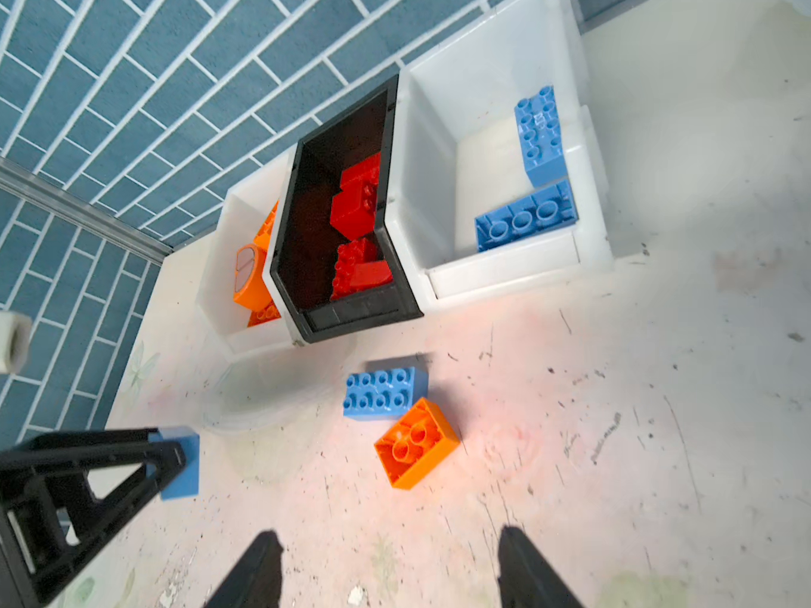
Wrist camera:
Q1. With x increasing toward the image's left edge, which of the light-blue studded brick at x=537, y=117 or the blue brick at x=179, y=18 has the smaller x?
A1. the light-blue studded brick

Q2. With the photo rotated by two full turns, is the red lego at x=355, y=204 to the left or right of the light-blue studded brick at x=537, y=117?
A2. left

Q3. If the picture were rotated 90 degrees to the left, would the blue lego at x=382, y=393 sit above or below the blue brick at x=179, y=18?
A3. above

